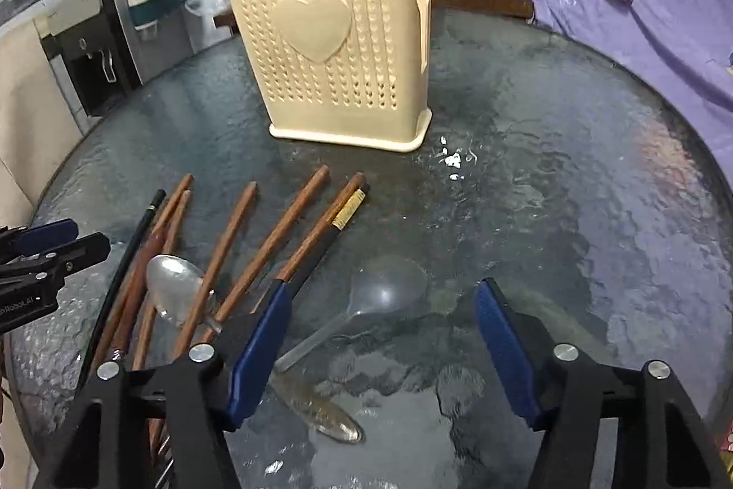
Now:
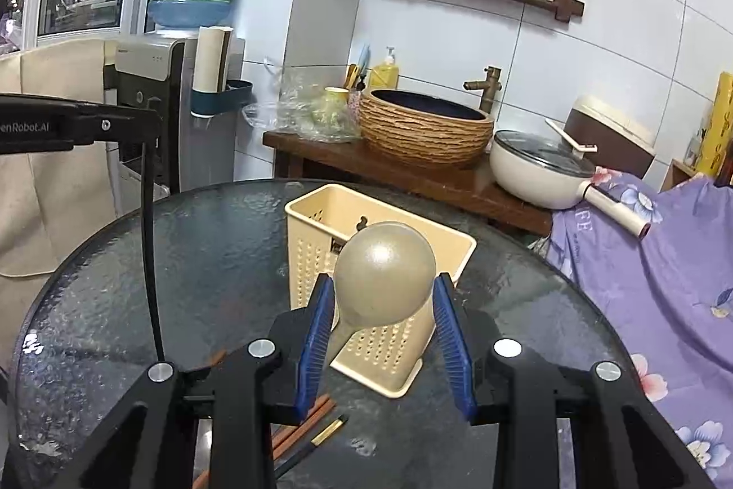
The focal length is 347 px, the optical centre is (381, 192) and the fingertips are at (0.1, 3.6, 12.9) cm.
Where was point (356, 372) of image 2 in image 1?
[360, 137]
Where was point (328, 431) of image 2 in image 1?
[350, 208]
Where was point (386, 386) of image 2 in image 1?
[396, 139]
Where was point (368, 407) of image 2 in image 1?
[384, 170]
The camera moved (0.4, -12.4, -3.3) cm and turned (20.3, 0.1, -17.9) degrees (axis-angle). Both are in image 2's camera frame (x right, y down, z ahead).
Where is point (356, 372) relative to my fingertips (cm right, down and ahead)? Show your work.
Match in image 1: (360, 137)
Lens distortion: too large to triangulate
Depth by eye ≈ 29.9 cm
Right of the camera ≈ -2.5 cm
Down from the camera ≈ 17.1 cm
From the fingertips = (right, down, depth) - fingertips = (-2.5, 17.1, 29.9) - (0.1, 3.6, 12.9) = (-2.6, 13.5, 17.0) cm
Between the fingers? no
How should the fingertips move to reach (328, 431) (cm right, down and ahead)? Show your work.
Match in image 1: (350, 208)
Lens distortion: too large to triangulate
Depth by eye ≈ 23.5 cm
Right of the camera ≈ -4.4 cm
Down from the camera ≈ 19.8 cm
From the fingertips = (right, down, depth) - fingertips = (-4.4, 19.8, 23.5) - (0.1, 3.6, 12.9) = (-4.5, 16.2, 10.6) cm
Between the fingers? no
